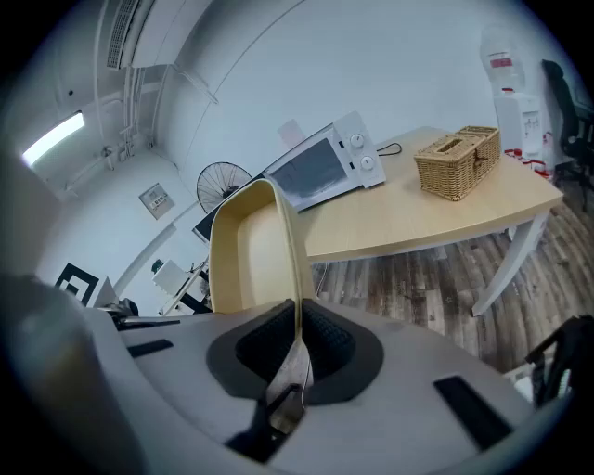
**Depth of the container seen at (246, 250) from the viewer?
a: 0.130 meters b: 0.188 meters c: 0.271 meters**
b

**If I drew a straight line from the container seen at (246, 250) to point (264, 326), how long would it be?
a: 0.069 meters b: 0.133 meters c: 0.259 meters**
b

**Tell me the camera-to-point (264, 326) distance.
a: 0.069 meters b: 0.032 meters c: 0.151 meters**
a

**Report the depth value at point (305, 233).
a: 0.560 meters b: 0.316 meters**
a

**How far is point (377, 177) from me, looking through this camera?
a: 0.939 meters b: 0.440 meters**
b

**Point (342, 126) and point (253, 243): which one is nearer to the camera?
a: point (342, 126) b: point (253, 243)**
b

